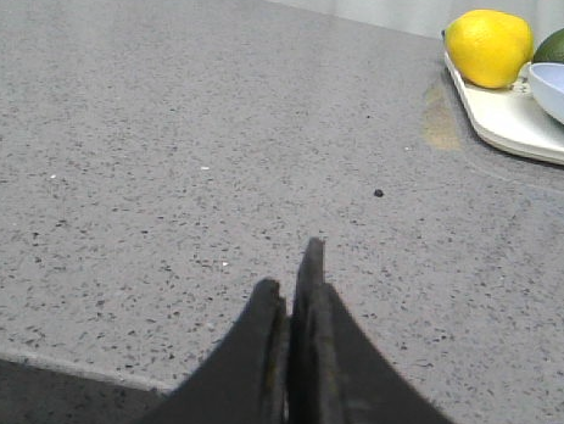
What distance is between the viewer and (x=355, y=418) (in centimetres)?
7.1

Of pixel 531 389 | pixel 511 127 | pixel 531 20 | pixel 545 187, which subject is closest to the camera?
pixel 531 389

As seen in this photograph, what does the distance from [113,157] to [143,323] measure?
12.9cm

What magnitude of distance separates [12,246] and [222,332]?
91mm

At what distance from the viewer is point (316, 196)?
1.039 ft

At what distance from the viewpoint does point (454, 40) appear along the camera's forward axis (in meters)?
0.53

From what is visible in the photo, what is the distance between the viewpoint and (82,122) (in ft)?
1.13

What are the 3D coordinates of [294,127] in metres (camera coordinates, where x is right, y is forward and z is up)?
(0.008, 0.396, 0.057)

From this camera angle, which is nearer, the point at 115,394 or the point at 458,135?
the point at 115,394

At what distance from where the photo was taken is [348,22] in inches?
28.30

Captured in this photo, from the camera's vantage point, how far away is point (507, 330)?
24.3 centimetres

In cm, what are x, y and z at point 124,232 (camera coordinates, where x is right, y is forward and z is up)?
(-6.7, 25.8, -0.8)

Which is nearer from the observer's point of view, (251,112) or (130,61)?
(251,112)

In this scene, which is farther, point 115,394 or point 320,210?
point 320,210

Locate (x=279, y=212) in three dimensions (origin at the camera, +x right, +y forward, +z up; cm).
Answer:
(-0.1, 29.5, 0.0)

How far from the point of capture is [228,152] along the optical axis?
343 millimetres

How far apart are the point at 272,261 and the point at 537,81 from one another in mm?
316

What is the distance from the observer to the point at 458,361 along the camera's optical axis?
0.730 feet

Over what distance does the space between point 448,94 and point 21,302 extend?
422 mm

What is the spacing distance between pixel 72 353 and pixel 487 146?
0.33 meters

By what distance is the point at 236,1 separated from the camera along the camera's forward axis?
0.70 meters

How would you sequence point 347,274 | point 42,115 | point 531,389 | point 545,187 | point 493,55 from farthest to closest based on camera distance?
point 493,55, point 545,187, point 42,115, point 347,274, point 531,389

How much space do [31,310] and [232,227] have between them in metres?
0.10
